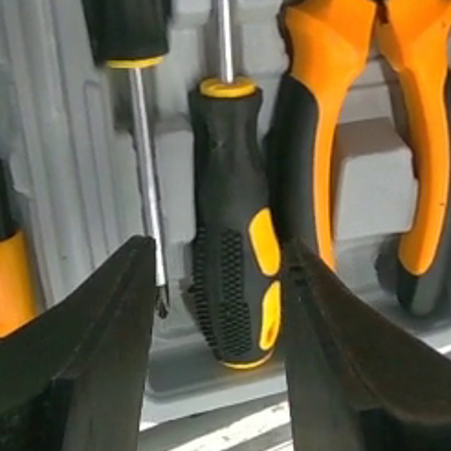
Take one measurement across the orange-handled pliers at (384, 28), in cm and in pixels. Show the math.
Physical size: about 4.4 cm
Endpoints: (286, 28), (450, 28)
Size in the image = 450 - 286 = 164 px
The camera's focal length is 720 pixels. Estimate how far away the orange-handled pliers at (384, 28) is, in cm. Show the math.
Depth = focal length * physical size / size in the image = 720 * 4.4 / 164 = 19.3 cm
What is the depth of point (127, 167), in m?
0.19
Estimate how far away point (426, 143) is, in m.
0.20
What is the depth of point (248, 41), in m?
0.18
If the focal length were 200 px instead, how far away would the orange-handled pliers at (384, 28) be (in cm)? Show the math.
Depth = focal length * physical size / size in the image = 200 * 4.4 / 164 = 5.4 cm
